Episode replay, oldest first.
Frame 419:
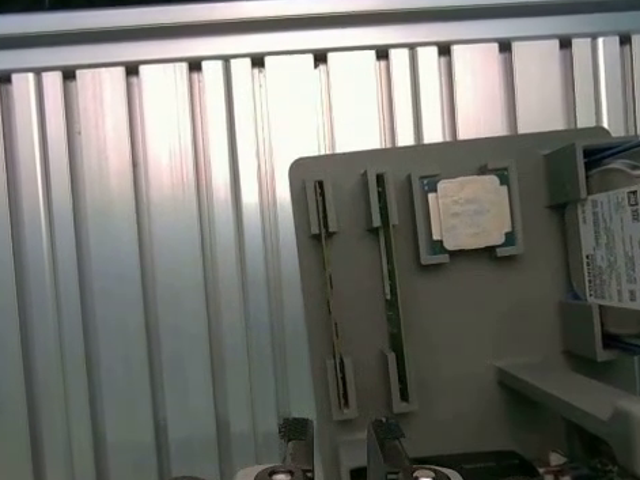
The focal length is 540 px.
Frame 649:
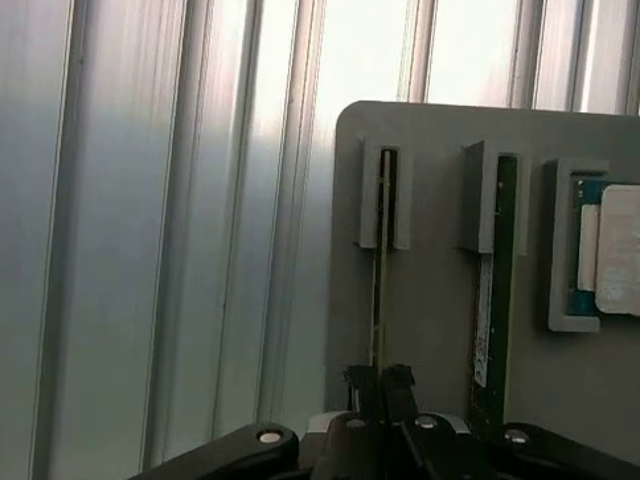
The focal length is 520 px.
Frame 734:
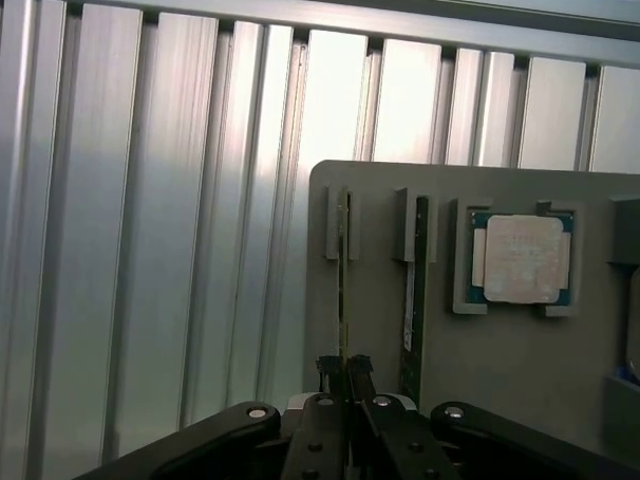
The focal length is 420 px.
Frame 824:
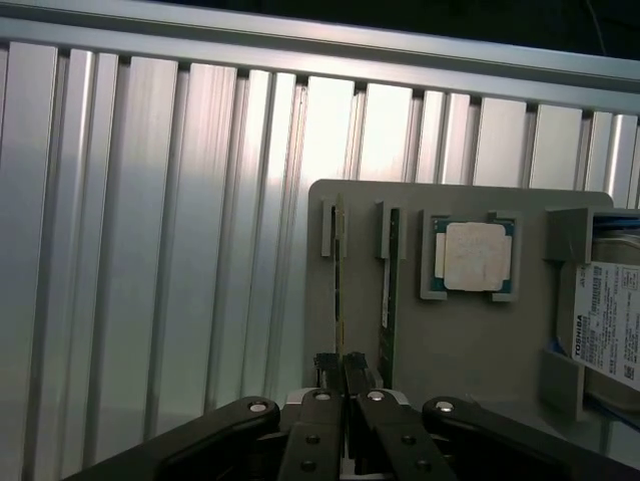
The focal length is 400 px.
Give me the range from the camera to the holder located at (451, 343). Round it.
The depth is 0.26 m.
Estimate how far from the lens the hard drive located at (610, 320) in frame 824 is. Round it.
0.21 m or so.
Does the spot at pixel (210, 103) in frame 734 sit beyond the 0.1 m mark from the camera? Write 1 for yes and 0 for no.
1
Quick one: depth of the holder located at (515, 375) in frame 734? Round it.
It's about 0.22 m away.
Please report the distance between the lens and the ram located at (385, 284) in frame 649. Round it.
The depth is 0.17 m.
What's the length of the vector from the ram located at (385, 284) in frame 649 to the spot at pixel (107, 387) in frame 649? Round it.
Best guess: 0.11 m.
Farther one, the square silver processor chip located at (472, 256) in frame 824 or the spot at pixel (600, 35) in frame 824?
I think the spot at pixel (600, 35) in frame 824.
